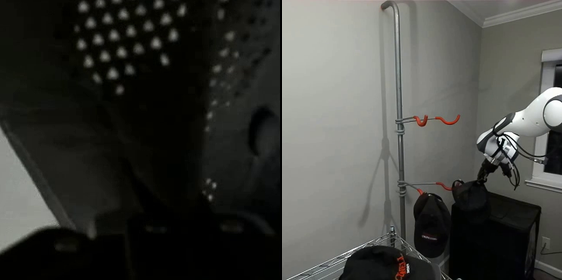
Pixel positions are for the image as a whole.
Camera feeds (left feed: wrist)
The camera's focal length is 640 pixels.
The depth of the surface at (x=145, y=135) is fifteen centimetres.
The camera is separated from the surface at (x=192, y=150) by fourteen centimetres.
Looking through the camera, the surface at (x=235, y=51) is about fourteen centimetres away.
